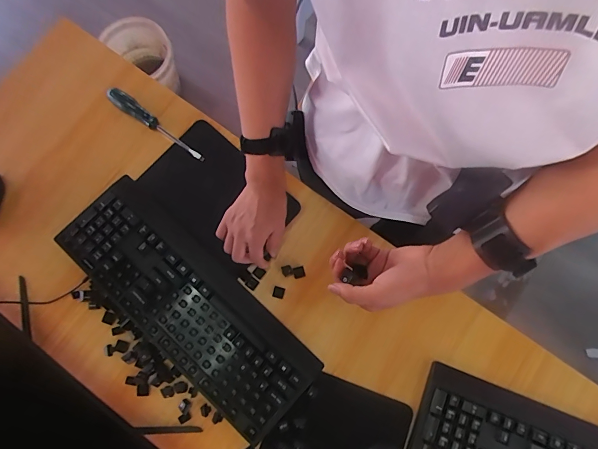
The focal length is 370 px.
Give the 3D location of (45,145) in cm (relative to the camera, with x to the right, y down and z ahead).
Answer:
(-43.4, -13.5, 61.5)

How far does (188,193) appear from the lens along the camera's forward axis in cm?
60.0

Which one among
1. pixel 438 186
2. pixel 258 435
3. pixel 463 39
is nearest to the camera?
pixel 463 39

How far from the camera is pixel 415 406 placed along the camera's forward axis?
0.557 meters

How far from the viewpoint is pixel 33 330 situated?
545 mm

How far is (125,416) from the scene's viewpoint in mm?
523

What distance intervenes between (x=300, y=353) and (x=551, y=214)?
36.8cm

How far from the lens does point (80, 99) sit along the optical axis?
62.1cm

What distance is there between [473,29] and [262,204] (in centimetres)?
33.7

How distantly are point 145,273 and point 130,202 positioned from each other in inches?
4.59

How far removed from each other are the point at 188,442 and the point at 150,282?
0.791 feet

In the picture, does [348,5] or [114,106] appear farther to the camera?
[114,106]

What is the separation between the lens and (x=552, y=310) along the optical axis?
1293 mm

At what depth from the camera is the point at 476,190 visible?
35.9 centimetres

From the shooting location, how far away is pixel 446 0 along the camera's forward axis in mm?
222

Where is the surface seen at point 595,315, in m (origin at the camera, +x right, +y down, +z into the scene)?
(0.977, 0.305, 1.295)

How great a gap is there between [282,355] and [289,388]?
4.6cm

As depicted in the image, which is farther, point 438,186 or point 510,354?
point 510,354

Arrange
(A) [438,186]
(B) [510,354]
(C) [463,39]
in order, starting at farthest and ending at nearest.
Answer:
1. (B) [510,354]
2. (A) [438,186]
3. (C) [463,39]

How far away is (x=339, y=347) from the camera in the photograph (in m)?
0.576

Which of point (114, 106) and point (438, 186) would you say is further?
point (114, 106)

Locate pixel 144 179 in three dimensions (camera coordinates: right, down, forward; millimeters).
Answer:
(-257, -74, 605)

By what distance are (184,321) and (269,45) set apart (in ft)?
1.299
